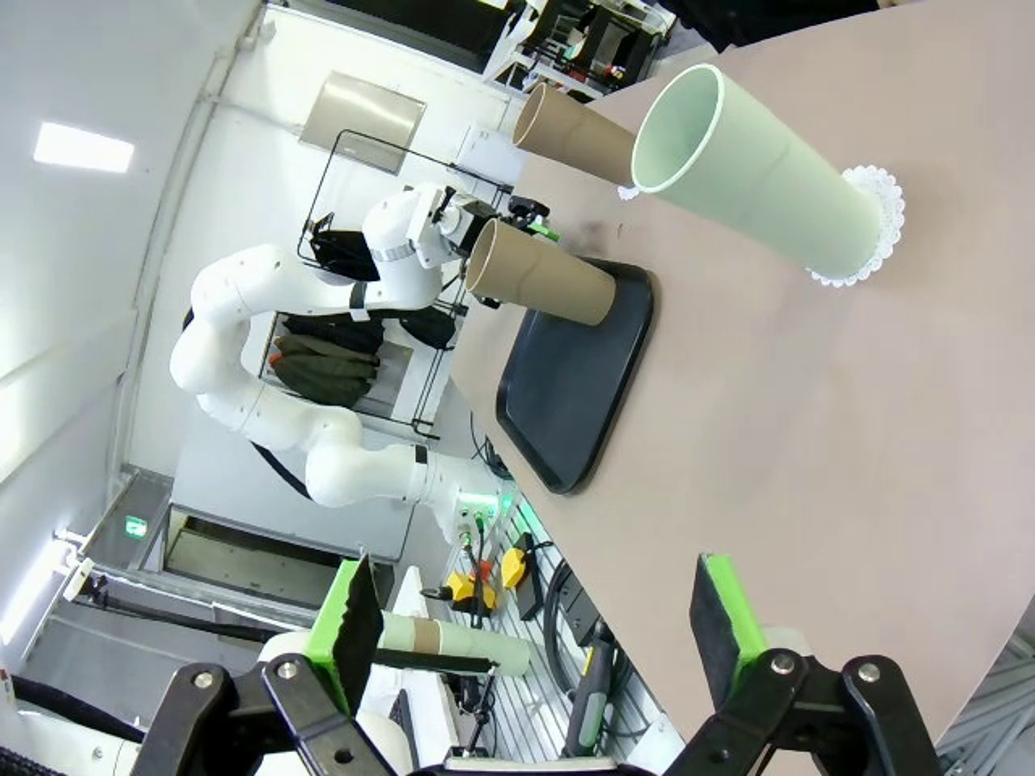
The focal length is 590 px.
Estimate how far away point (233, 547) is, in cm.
501.9
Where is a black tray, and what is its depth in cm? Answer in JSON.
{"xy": [570, 371], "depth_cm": 71.5}
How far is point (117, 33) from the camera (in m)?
1.89
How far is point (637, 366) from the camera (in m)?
0.58
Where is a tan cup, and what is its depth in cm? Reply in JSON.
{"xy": [519, 267], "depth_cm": 60.5}
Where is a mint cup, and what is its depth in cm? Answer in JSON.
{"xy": [713, 152], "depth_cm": 27.3}
